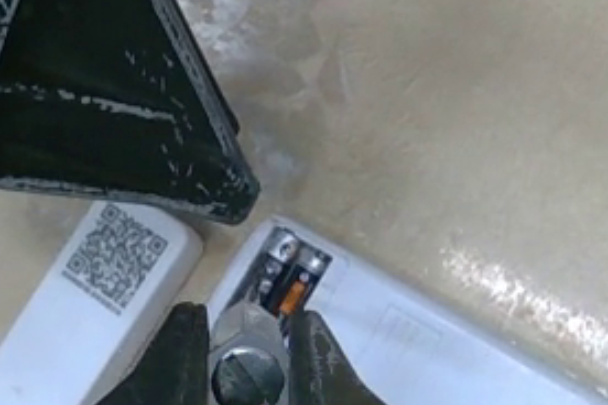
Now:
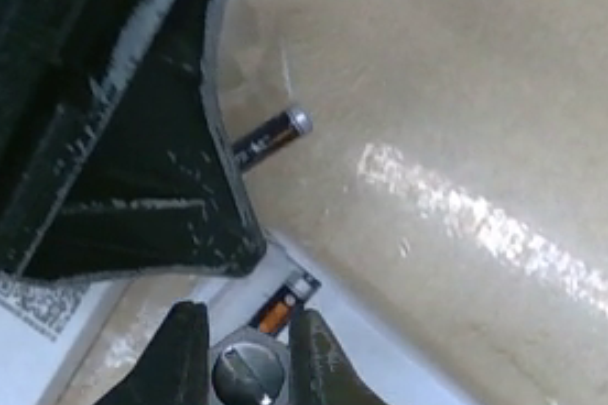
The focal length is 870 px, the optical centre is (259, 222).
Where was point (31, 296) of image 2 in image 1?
[100, 272]
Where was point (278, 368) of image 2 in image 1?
on the gripper
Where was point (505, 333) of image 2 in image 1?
[553, 322]
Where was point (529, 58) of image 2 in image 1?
[574, 63]
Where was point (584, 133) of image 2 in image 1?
out of view
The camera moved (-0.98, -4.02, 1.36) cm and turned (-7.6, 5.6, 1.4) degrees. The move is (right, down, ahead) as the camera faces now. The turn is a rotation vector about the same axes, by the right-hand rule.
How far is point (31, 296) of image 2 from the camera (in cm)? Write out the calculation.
Match in image 1: (100, 272)
Lens distortion: small
Without the rotation = (100, 272) rotated by (7.6, -5.6, -1.4) degrees = (10, 161)
Disparity in y = 161 - 296 = -135 px
Pixels from centre = 161 - 222 = -61 px
Depth = (focal length · move down - pixels from centre · move ahead) / disparity = (870 · (-4.02) - (-61) · 1.36) / (-135) = (-3497.4 - (-82.96)) / (-135) = -3414.44 / (-135) = 25.3 cm
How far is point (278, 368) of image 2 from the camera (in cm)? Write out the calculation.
Match in image 1: it moves with the camera, so can't triangulate
Depth by eye ≈ 12.7 cm
